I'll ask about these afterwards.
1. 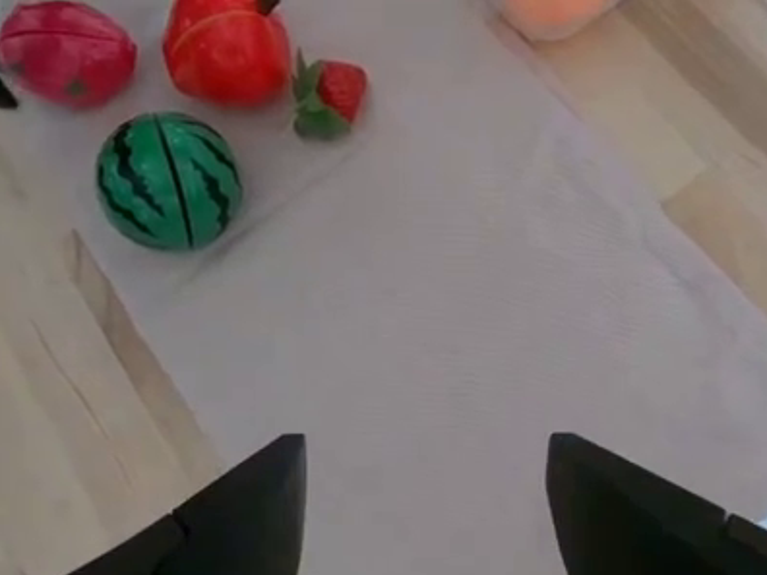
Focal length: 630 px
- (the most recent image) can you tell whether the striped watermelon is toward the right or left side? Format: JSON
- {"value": "left"}
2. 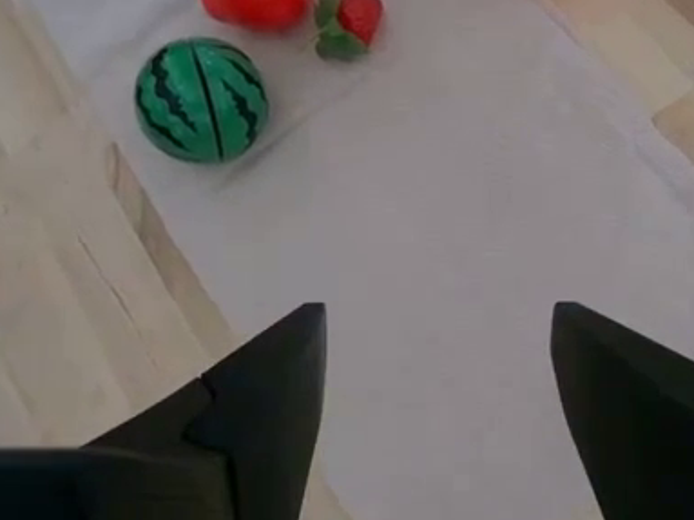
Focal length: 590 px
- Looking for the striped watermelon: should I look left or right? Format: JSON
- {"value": "left"}
